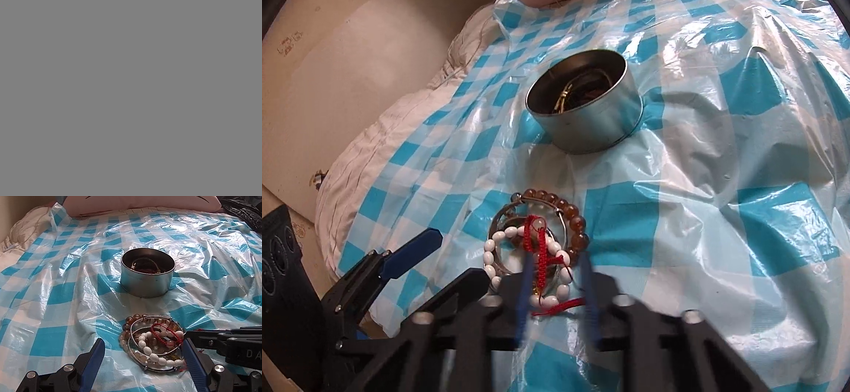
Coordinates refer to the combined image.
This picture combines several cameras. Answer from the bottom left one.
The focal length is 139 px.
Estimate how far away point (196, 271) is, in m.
0.28
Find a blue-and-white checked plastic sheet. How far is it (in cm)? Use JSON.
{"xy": [53, 298], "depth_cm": 23.2}
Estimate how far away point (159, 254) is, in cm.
27.0
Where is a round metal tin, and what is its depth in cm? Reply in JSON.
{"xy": [147, 274], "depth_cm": 20.6}
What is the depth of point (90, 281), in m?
0.25
